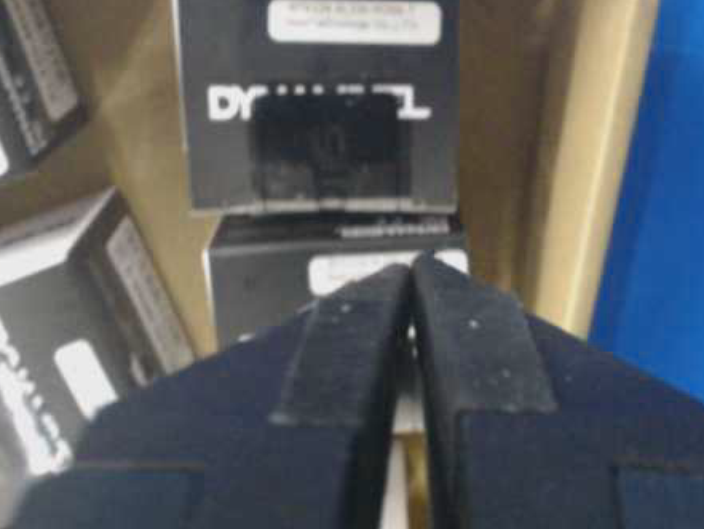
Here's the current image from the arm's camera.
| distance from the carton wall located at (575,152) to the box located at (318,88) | 5.7cm. |
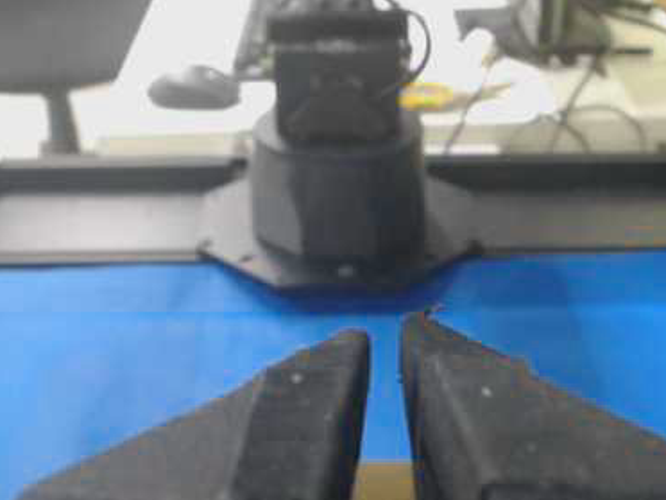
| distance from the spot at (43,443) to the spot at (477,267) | 33.8cm. |
